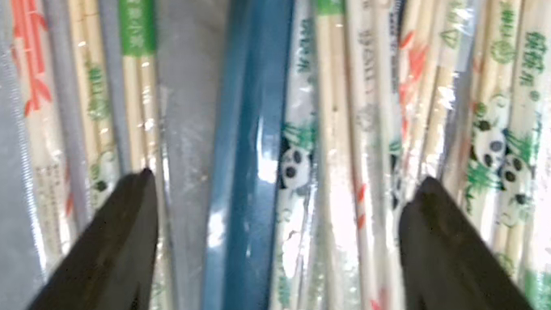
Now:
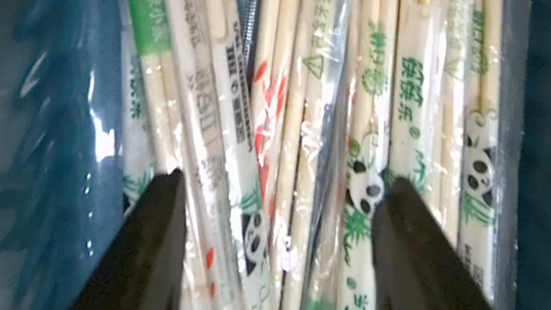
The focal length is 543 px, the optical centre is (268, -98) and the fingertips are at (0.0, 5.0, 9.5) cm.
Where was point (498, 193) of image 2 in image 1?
out of view
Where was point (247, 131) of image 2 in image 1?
[397, 86]
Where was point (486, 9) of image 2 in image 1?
out of view
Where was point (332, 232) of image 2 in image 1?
[455, 184]
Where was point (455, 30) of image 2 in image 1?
out of view
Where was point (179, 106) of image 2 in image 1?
[346, 59]
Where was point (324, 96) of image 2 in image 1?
[456, 64]
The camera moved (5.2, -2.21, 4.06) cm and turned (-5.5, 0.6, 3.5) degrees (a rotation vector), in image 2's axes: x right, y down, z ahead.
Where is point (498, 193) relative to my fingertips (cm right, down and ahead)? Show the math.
Same point in image 1: out of view, so can't triangulate
Depth by eye ≈ 16.1 cm
Right of the camera ≈ 6.8 cm
Down from the camera ≈ 8.1 cm
Offset = (right, down, depth) − fingertips = (6.8, 8.1, 16.1) − (0.0, 5.0, 9.5) = (6.8, 3.1, 6.6) cm
Is that point where the fingertips would close? no
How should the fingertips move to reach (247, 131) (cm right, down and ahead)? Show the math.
Same point in image 1: (397, 86)
Lens distortion: small
With the camera's turn undone = (397, 86) rotated by (5.5, -0.6, -3.5) degrees = (397, 21)
Parallax in x = 397 − 247 = 150 px
Pixels from centre = 397 − 268 = 129 px
Depth = (focal length × move right − pixels from centre × move ahead) ÷ parallax = (543 × 5.2 − 129 × 4.06) ÷ 150 = (2823.6 − 523.74) ÷ 150 = 2299.86 ÷ 150 = 15.3 cm
Right of the camera ≈ -0.6 cm
Down from the camera ≈ 6.1 cm
Offset = (right, down, depth) − fingertips = (-0.6, 6.1, 15.3) − (0.0, 5.0, 9.5) = (-0.6, 1.1, 5.8) cm
Is that point where the fingertips would close? no
